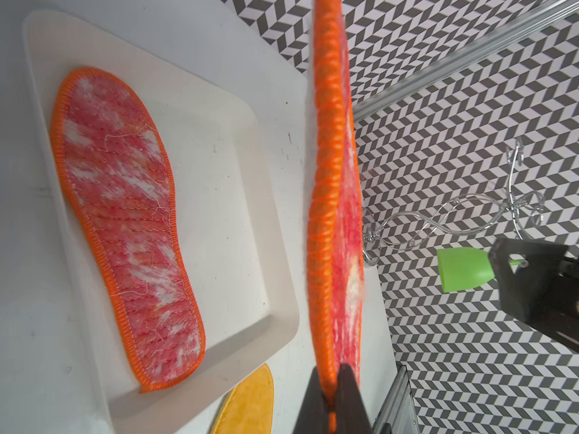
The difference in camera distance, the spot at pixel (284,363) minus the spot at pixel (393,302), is -399mm.
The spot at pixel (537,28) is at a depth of 510mm.
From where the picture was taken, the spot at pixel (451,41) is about 560mm away.
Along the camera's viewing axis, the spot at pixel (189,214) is 268mm out.
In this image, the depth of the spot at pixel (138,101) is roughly 246mm.
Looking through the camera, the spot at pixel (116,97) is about 232mm away.
